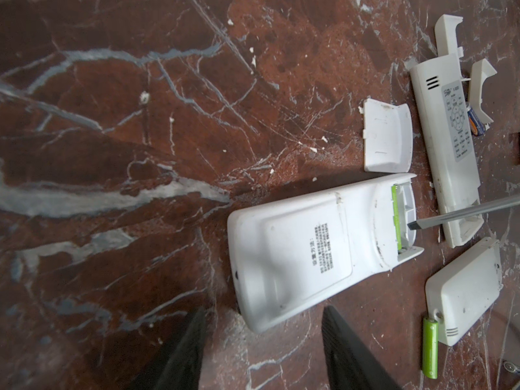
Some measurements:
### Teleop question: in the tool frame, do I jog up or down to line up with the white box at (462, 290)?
down

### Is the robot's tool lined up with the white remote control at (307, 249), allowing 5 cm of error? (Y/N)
Y.

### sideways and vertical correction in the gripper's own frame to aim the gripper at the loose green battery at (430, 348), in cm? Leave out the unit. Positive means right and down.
[14.0, 10.1]

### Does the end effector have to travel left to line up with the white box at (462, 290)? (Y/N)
N.

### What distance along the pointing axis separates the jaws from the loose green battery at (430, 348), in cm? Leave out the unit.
4.6

